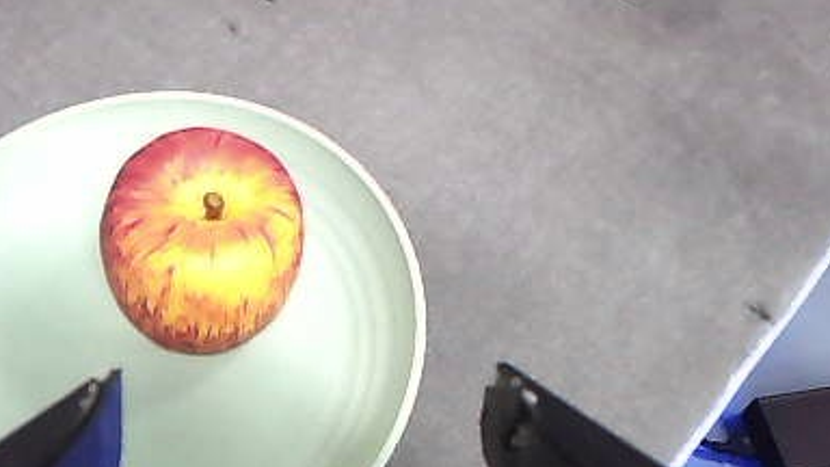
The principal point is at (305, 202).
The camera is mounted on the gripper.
Give the apple's location relative to the fingertip point as (x, y, z) in centimetres; axes follow the camera with x right, y down, z forward.
Answer:
(-3.2, -2.3, 18.8)
